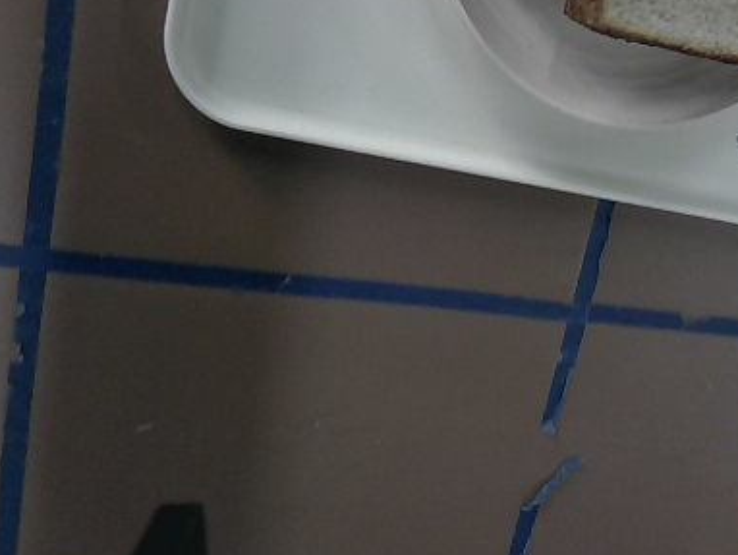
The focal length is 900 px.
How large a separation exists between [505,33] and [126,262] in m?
0.181

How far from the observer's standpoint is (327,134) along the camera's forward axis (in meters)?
0.356

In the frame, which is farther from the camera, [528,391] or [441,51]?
[528,391]

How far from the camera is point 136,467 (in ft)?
1.313

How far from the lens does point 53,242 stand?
0.359 meters

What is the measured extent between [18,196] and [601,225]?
24.9cm

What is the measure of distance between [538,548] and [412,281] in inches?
6.30

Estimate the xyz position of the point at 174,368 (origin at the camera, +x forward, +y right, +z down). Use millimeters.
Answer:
(388, -82, 38)

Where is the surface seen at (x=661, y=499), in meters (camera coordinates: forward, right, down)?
(0.465, 0.150, 0.114)

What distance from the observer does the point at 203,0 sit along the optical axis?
1.101 ft

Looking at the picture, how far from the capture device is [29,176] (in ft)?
1.143

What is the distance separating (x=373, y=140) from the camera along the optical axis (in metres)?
0.364

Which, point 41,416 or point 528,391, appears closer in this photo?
point 41,416

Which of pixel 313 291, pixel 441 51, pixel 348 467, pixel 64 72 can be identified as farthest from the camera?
pixel 348 467

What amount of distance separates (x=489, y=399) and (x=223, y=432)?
0.402 ft

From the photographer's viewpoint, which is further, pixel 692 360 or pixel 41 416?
pixel 692 360

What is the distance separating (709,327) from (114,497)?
0.289m

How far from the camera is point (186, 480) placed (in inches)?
16.02

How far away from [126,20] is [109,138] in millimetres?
46

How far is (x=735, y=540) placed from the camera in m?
0.487

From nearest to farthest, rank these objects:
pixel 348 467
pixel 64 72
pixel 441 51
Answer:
1. pixel 64 72
2. pixel 441 51
3. pixel 348 467

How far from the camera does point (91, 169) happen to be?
35.2 cm

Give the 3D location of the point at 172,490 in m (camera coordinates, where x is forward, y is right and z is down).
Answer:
(0.407, -0.086, 0.093)
